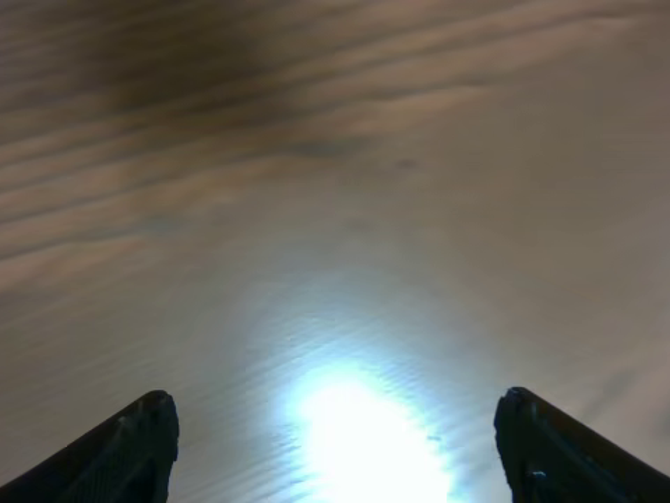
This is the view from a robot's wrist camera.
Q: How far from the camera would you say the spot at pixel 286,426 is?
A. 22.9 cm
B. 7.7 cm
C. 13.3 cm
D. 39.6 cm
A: A
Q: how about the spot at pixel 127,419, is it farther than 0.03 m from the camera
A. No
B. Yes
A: B
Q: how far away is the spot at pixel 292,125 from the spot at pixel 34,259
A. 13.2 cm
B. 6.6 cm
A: A
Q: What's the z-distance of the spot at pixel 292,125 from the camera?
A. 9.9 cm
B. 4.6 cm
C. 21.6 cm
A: C
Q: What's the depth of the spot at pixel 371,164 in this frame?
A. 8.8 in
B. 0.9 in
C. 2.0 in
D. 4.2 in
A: A
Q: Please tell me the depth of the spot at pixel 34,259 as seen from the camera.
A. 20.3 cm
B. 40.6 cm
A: A
